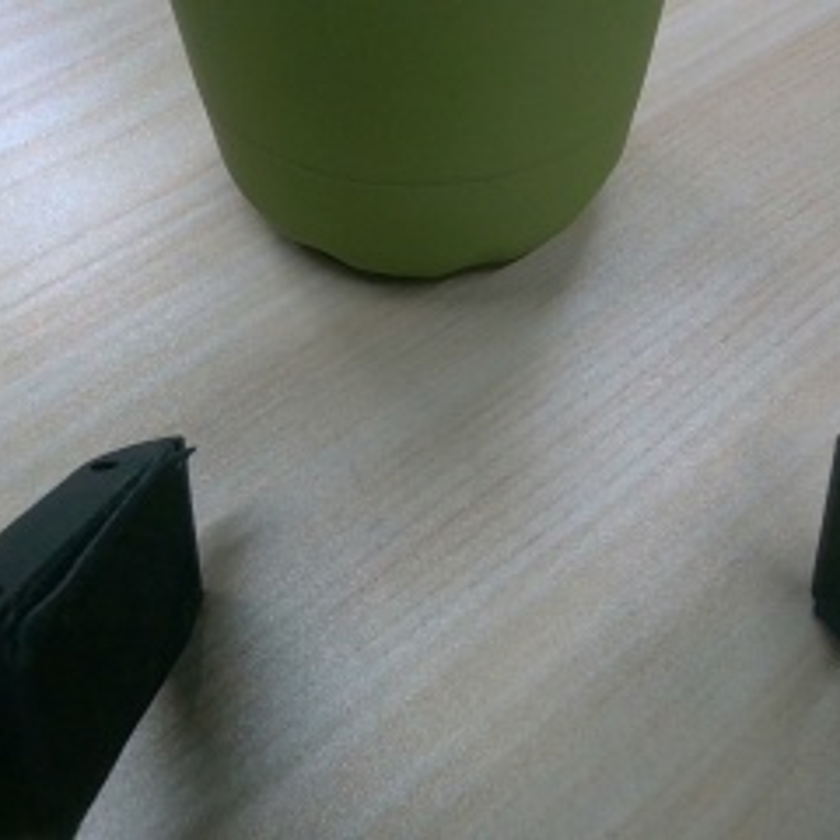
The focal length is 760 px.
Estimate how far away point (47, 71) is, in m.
0.152
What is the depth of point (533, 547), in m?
0.106
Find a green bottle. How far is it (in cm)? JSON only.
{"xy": [418, 117], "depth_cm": 9.4}
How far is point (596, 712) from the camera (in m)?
0.096
